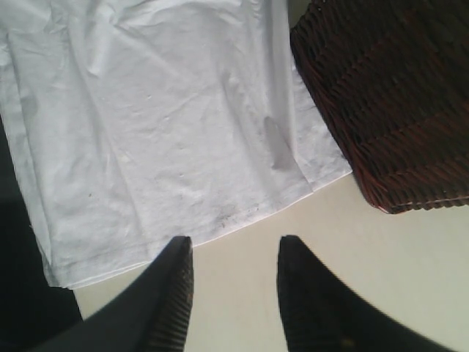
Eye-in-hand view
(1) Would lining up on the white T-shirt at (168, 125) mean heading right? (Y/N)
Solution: N.
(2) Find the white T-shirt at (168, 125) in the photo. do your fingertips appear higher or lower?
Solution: Lower.
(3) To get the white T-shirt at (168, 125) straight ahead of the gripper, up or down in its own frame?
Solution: Down.
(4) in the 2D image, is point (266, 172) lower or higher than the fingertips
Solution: Higher.
